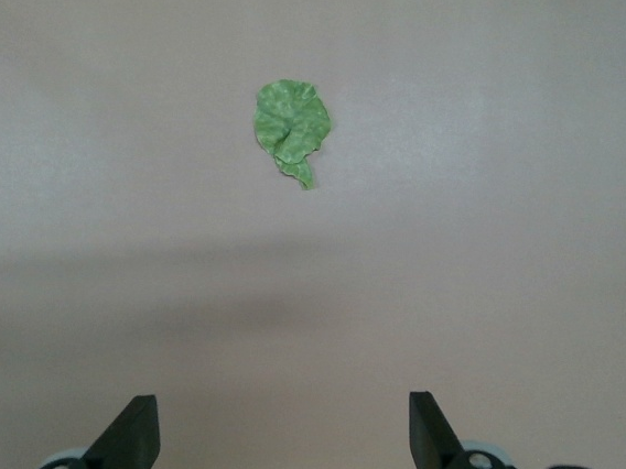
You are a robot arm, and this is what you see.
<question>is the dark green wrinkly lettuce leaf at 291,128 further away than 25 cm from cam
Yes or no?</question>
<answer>Yes.</answer>
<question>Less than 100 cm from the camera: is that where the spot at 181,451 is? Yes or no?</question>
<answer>Yes.</answer>
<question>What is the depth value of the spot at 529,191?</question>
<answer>Close to 58.2 cm.</answer>
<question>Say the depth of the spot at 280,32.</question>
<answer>The camera is 57.4 cm from the spot at 280,32.</answer>
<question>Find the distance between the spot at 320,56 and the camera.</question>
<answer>57.5 cm or so.</answer>
